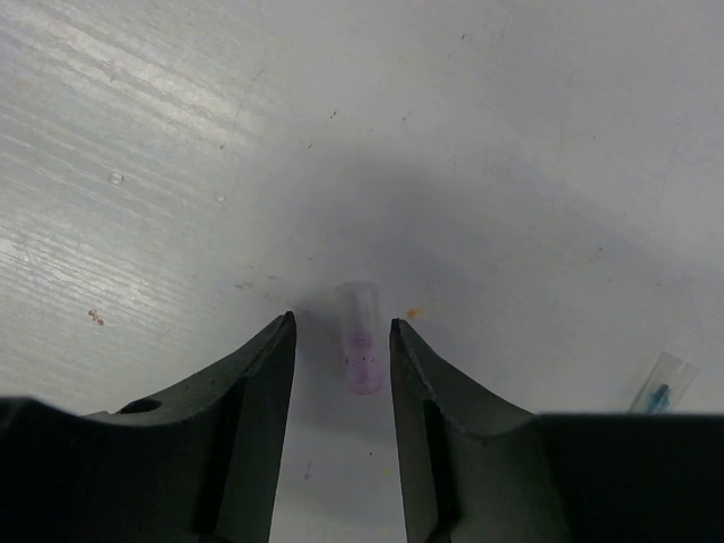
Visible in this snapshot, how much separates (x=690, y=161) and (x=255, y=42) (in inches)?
6.52

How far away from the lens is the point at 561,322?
0.574ft

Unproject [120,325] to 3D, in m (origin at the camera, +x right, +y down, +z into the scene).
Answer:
(-0.080, 0.017, 0.146)

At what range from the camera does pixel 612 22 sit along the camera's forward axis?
0.498ft

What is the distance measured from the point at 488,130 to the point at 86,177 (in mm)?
131

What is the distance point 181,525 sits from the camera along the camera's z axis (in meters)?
0.064

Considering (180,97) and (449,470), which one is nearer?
(449,470)

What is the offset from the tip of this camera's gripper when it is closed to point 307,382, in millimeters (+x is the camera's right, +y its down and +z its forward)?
(-14, 22, 13)

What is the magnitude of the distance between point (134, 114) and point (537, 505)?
0.475 ft

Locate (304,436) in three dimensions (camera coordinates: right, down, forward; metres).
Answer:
(-0.021, 0.061, 0.167)

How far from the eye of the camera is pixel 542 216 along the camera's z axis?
0.163 m

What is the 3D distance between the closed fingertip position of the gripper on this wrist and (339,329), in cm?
1.0

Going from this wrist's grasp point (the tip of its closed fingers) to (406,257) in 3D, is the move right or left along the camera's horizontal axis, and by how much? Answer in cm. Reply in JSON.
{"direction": "right", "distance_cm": 2.2}

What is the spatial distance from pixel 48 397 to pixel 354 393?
0.105 meters

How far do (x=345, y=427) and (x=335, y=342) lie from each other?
1.38 inches

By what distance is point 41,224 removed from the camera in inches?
5.32

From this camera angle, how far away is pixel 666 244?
0.175 m

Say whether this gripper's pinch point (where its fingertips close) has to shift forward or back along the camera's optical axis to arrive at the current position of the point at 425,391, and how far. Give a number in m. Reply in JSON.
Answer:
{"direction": "back", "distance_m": 0.065}

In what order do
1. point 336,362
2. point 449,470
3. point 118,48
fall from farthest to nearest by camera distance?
point 336,362 > point 118,48 > point 449,470

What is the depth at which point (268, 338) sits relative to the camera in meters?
0.118

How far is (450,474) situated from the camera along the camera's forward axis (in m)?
0.054

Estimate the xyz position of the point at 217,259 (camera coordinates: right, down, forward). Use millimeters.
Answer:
(-47, -5, 147)

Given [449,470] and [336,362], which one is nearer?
[449,470]

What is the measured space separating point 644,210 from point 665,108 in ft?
0.125

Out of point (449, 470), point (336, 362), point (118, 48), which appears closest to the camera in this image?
point (449, 470)

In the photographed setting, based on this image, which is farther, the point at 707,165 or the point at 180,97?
the point at 707,165

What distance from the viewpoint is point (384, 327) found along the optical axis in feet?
0.532
